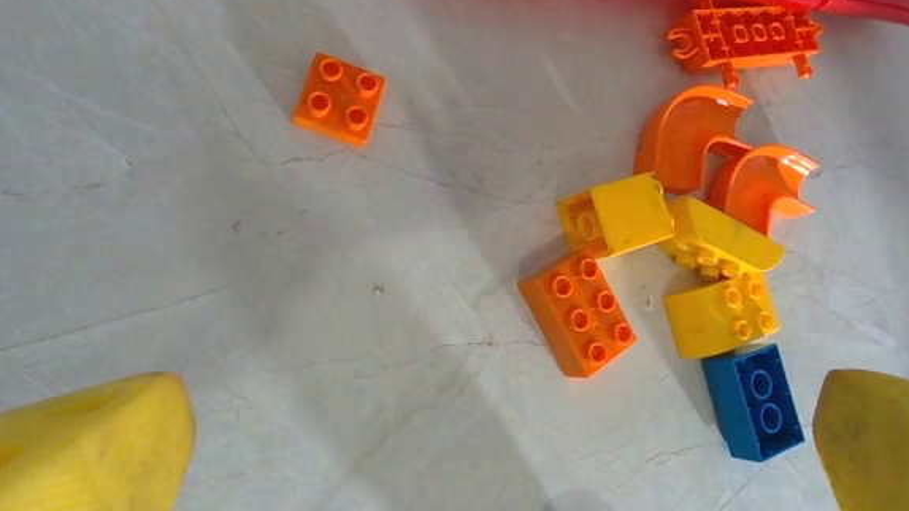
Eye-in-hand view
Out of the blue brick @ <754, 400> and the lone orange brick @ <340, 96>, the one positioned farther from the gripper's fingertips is the blue brick.
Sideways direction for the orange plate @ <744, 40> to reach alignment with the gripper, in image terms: left.
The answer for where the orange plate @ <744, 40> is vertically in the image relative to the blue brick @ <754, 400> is up.
